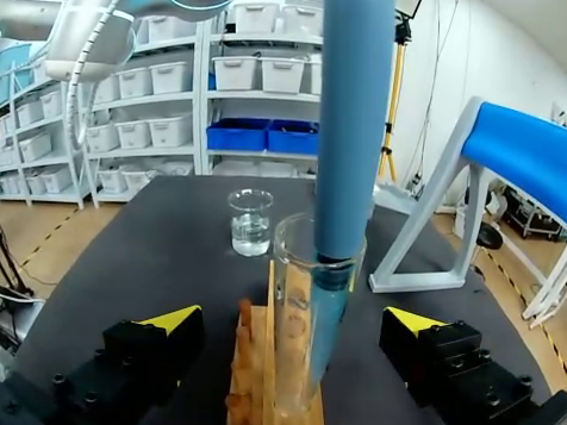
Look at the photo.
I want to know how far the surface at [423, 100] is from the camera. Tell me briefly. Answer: Roughly 2.0 metres.
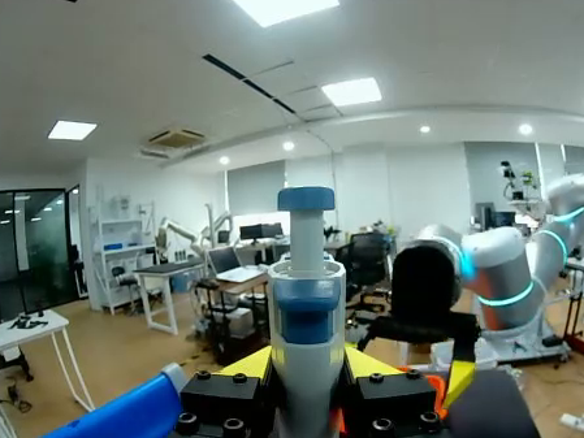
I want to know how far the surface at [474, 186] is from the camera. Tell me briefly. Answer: Roughly 4.4 metres.
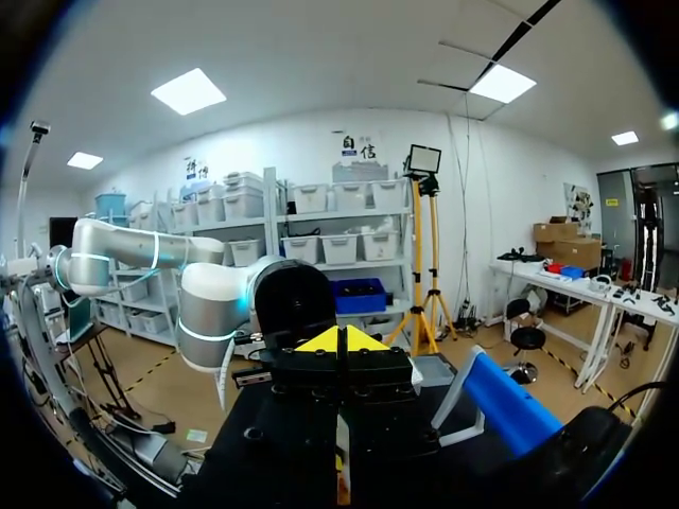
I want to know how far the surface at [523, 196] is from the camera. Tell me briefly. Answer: Roughly 2.3 metres.
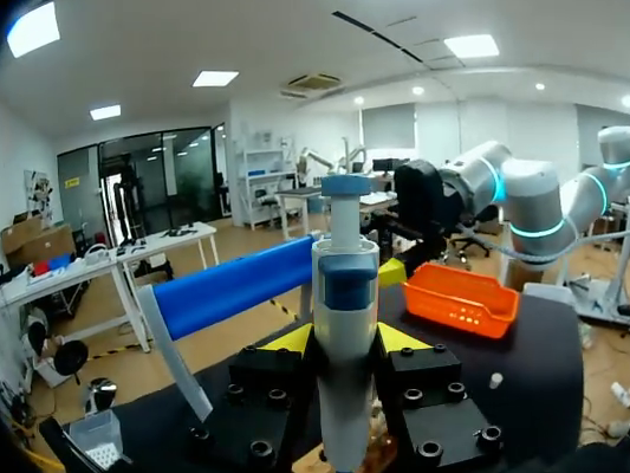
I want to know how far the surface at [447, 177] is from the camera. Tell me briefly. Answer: Roughly 0.3 metres.
